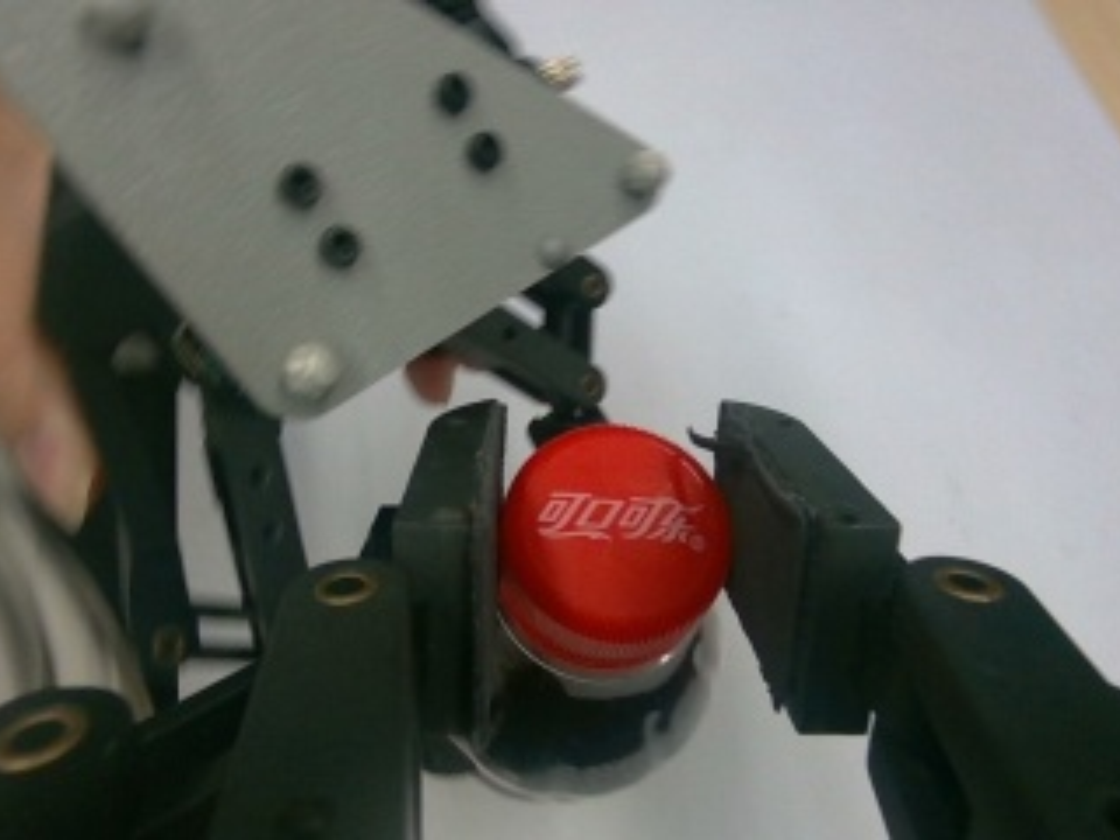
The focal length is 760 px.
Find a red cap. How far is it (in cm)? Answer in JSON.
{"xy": [610, 526], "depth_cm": 9.6}
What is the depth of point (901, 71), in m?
0.42
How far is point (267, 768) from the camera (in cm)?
6.2
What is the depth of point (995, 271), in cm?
36.7
